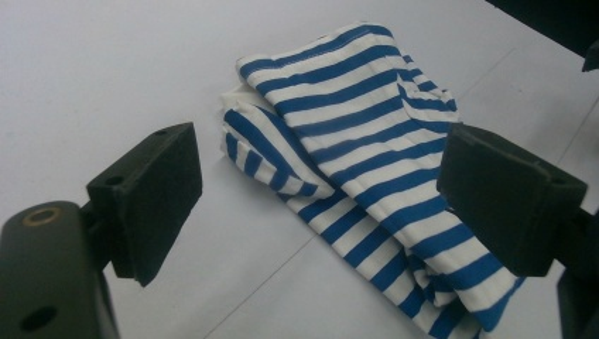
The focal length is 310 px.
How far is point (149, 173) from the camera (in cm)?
7.4
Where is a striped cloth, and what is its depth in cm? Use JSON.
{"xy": [362, 116], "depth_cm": 20.2}
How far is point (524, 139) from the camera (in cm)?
25.7
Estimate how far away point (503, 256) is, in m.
0.076
